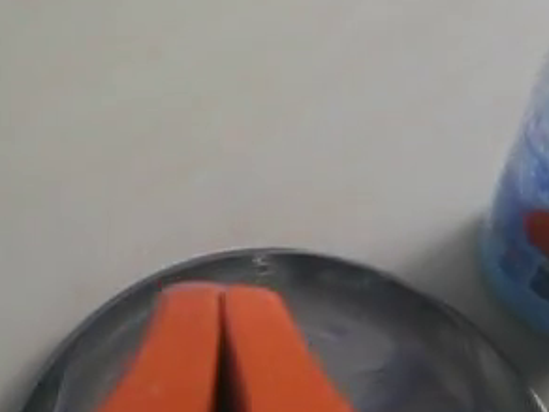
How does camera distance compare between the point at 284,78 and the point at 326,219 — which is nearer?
the point at 326,219

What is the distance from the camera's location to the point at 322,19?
551 mm

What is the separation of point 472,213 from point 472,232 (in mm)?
11

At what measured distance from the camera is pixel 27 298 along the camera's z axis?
1.500 ft

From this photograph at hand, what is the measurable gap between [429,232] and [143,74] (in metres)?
0.181

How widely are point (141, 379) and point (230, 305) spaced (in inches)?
0.82

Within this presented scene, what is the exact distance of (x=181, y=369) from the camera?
3.72 inches

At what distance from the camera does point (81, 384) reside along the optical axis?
431 millimetres

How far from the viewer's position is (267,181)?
0.498 meters

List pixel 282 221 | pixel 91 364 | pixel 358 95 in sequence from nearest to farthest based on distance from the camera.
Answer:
pixel 91 364 → pixel 282 221 → pixel 358 95

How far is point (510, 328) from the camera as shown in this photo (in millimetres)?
473

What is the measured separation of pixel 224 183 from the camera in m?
0.495

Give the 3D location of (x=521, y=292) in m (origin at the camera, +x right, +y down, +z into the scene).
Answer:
(0.116, 0.040, 0.453)

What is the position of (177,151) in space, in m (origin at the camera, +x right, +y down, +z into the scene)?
(-0.053, -0.030, 0.501)

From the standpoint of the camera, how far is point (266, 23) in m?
0.546

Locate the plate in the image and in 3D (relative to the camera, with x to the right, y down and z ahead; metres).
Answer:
[373,288], at (0.048, 0.040, 0.464)

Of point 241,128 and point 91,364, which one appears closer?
point 91,364

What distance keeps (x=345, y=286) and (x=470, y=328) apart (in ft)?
0.202
